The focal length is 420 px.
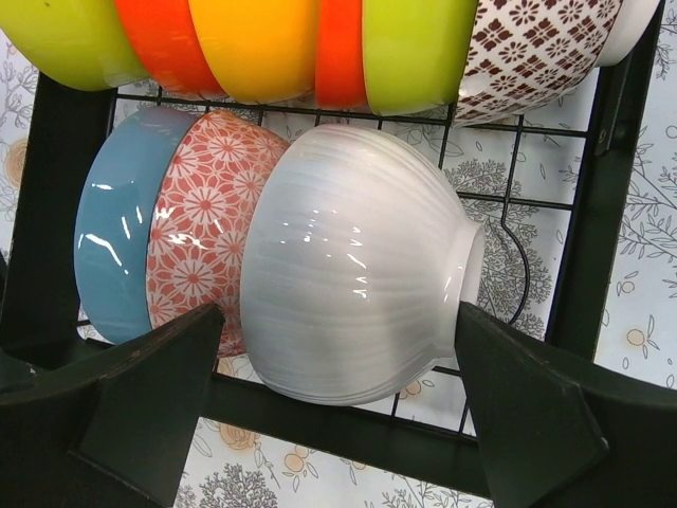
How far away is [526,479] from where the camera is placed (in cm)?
9.0

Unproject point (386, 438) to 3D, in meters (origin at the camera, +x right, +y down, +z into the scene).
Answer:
(0.023, 0.087, 0.200)

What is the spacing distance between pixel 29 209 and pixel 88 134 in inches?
2.32

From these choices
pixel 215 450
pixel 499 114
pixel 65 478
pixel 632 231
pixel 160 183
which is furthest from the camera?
pixel 215 450

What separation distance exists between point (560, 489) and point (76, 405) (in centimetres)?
8.7

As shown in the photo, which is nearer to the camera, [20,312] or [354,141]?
[354,141]

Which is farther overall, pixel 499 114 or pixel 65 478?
pixel 499 114

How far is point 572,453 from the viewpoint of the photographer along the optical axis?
0.072 metres

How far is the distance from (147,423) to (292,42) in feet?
0.489

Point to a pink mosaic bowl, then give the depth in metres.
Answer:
(206, 212), 0.144 metres

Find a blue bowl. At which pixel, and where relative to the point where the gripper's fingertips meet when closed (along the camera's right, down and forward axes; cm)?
(111, 228), offset (-8.1, -3.0, 0.0)

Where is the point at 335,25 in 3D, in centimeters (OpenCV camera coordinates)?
(-0.1, -8.4, 14.9)

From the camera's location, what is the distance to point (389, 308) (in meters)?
0.130

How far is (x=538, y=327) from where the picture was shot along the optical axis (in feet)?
0.740

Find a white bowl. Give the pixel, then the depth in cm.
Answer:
(353, 275), 12.5 cm

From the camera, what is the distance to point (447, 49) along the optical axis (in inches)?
5.87

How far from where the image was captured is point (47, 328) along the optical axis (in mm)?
245

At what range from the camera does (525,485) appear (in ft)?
0.295

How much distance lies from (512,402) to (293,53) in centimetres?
15.4

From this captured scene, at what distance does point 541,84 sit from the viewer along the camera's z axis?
150 mm
